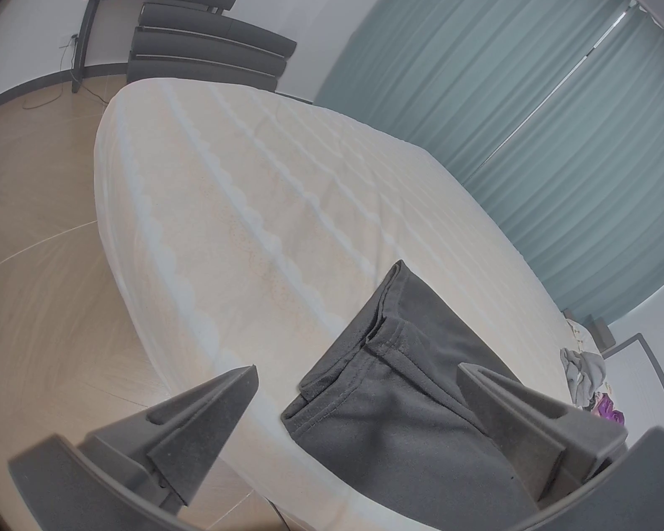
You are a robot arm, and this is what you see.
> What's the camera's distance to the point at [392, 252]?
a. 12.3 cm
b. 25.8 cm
b
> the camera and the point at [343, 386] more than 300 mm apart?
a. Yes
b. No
b
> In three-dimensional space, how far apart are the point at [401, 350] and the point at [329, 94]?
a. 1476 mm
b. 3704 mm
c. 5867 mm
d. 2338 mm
d
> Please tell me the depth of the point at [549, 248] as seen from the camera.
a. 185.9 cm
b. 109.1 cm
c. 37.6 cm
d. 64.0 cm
b
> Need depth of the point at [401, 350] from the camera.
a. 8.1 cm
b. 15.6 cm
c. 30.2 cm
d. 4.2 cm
b
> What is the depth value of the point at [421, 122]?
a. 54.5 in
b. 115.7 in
a
